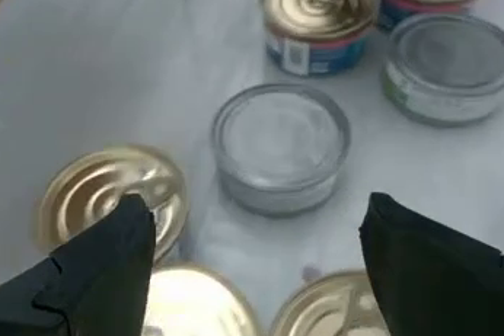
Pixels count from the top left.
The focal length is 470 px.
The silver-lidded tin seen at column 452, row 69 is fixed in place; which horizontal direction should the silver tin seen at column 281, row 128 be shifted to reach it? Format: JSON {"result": "right"}
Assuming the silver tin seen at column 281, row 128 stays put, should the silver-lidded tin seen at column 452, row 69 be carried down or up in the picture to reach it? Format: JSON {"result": "down"}
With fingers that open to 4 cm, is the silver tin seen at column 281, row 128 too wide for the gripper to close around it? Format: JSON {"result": true}
